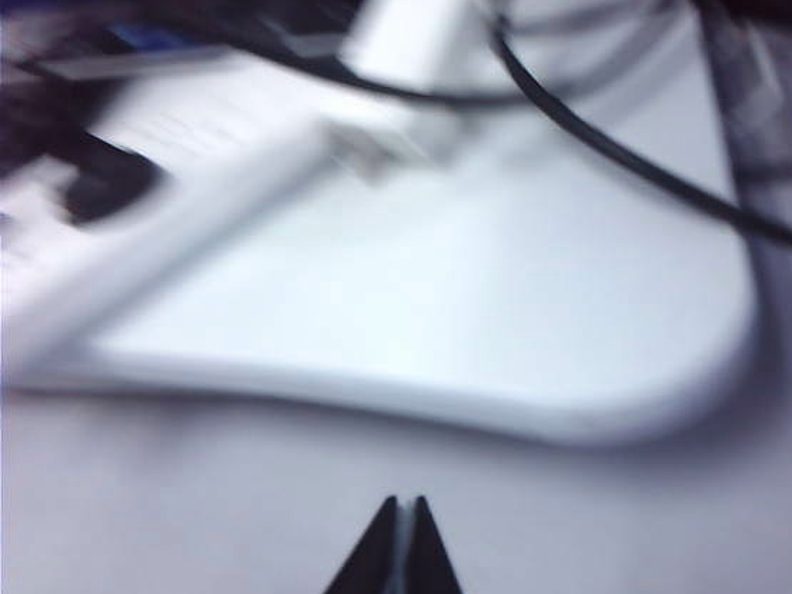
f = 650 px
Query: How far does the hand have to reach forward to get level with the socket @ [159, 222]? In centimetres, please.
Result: 13.9 centimetres
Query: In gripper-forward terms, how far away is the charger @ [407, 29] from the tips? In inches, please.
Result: 8.1 inches
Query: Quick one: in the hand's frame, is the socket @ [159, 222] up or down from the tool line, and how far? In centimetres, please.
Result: 2.9 centimetres down
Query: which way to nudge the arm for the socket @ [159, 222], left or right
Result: Left
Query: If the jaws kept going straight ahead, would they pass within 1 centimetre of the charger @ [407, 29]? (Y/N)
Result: N
